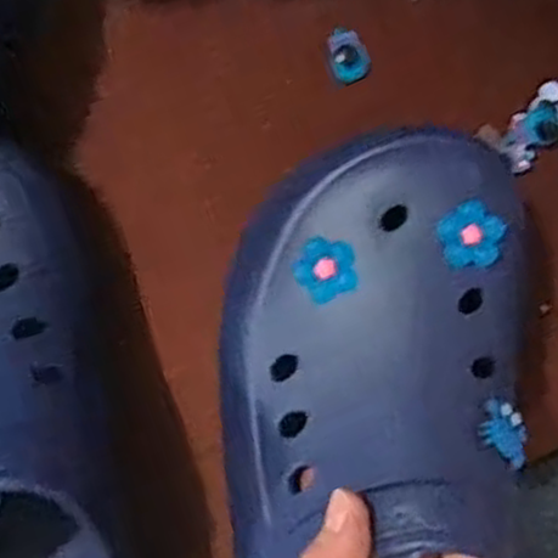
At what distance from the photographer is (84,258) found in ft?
1.30

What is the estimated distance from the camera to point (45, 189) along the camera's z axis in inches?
15.27

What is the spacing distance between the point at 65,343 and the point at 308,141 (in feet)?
0.55

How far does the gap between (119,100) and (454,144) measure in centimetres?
18.3

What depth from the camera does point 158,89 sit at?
45.7cm

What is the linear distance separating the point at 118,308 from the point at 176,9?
0.493ft

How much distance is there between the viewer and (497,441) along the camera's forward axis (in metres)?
0.32

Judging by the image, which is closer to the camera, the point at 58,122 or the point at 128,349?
the point at 128,349

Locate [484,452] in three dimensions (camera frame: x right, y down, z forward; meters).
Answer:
(0.073, 0.062, 0.326)

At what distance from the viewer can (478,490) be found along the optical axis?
321mm

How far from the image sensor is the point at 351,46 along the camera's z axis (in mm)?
433

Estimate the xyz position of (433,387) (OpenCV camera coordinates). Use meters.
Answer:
(0.056, 0.040, 0.336)

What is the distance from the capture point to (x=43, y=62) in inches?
17.21

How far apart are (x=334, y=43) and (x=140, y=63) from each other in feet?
0.32

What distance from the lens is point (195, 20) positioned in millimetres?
449

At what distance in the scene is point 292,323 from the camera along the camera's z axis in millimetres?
350

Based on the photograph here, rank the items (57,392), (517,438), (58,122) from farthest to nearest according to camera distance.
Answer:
(58,122), (57,392), (517,438)

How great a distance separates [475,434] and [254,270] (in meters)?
0.10

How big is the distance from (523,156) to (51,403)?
0.23m

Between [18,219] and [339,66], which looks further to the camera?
[339,66]

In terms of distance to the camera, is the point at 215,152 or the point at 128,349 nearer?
the point at 128,349

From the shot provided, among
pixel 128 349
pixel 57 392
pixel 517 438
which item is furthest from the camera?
pixel 128 349

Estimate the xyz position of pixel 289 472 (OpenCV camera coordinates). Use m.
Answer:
(0.004, 0.071, 0.343)
